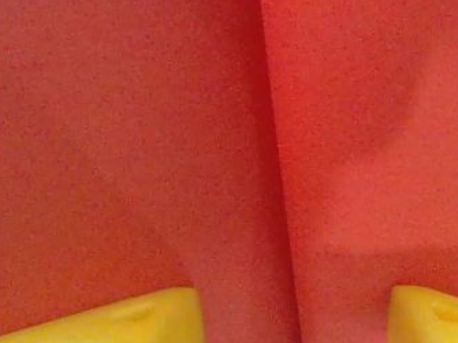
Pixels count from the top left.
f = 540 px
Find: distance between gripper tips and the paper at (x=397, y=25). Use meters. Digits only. 0.053
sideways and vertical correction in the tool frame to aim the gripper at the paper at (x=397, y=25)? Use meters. right 0.016, up 0.048
